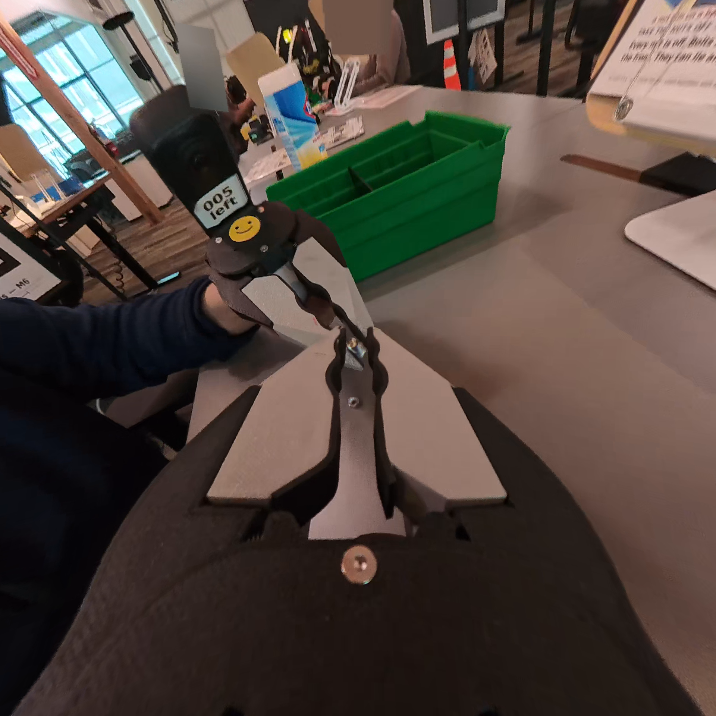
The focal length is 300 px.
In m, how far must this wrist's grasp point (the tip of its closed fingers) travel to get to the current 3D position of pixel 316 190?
0.43

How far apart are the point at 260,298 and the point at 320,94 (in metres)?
2.08

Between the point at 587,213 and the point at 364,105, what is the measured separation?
122.4 cm

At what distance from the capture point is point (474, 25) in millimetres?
947

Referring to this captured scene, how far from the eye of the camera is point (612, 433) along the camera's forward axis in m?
0.20

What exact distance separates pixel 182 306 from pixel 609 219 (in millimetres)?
487

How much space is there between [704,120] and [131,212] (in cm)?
609.5

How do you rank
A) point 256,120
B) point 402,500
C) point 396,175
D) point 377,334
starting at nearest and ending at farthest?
1. point 402,500
2. point 377,334
3. point 396,175
4. point 256,120

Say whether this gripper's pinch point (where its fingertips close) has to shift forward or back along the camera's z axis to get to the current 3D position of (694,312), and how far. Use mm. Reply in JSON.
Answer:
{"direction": "forward", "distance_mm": 78}

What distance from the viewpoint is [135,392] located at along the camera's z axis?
0.52 metres

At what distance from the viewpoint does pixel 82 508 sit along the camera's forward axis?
279 millimetres

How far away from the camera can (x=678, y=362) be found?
0.21 meters

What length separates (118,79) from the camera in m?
4.73

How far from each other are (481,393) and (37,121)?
6.62 m

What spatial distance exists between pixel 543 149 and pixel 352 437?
1.808ft

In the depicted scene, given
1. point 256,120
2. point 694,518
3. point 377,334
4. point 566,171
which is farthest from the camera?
point 256,120

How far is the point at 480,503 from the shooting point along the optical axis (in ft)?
0.21

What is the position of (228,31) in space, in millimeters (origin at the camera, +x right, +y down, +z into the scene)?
(-2142, -5417, 4979)

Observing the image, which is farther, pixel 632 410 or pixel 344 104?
pixel 344 104

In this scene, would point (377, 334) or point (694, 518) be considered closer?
point (377, 334)

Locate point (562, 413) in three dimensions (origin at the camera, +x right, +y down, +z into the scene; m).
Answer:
(0.146, 0.040, 0.214)

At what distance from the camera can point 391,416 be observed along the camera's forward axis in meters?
0.09

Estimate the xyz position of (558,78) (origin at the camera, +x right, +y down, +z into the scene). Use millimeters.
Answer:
(1930, -2688, 2893)

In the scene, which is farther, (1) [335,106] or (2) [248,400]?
(1) [335,106]

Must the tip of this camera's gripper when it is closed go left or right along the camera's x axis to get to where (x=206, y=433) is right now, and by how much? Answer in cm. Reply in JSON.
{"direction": "left", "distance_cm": 3.9}

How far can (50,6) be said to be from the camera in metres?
3.67

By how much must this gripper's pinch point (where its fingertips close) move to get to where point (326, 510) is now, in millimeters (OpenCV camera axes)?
(-23, 127, 70)
